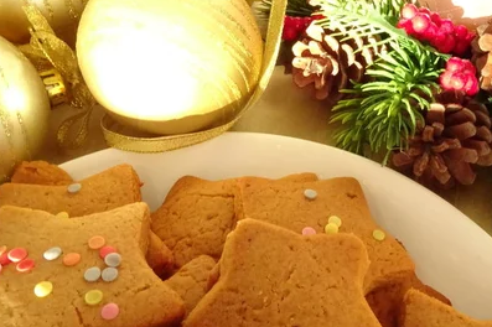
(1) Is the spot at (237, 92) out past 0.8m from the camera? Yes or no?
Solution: no
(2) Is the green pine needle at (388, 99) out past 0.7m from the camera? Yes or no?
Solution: no
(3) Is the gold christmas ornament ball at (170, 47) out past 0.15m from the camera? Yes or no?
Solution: yes
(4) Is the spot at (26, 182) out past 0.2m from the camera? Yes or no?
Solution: yes
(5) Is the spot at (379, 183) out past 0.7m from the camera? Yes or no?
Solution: no
